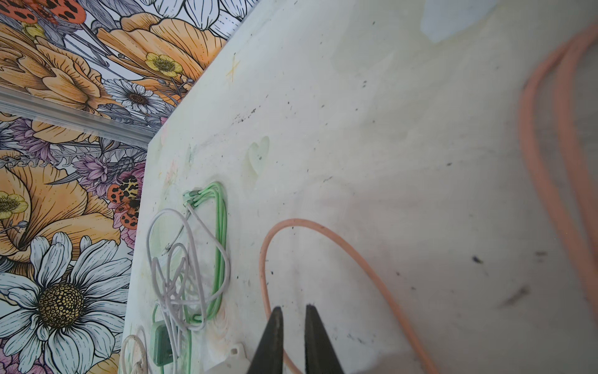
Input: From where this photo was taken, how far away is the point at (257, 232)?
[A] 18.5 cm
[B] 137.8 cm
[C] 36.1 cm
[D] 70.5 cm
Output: A
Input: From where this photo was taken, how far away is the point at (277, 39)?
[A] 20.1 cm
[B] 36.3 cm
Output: A
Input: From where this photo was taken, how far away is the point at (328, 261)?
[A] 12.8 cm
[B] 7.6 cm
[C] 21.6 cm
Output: A
